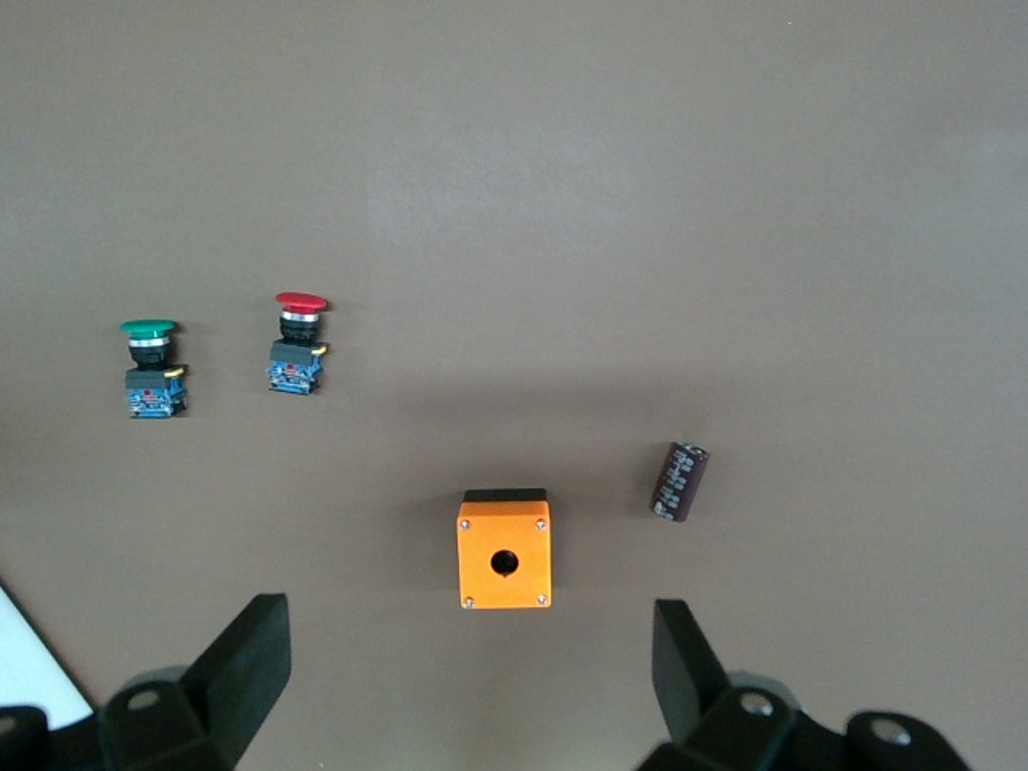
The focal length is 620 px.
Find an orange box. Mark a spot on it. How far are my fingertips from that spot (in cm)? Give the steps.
Where the fingertips would meet: pixel (477, 614), depth ≈ 16.4 cm
Orange box: pixel (501, 522), depth ≈ 48.4 cm
Forward = object depth - fingertip depth = 48.4 - 16.4 = 32.0 cm
Right of the fingertips ≈ -0.2 cm
Down from the fingertips ≈ 4.5 cm
Total distance = √(forward² + right² + down²) = √(32.0² + (-0.2)² + 4.5²) = 32.3 cm
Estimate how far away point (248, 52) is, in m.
0.47
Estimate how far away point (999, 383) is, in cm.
52.1
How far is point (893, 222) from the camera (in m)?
0.50
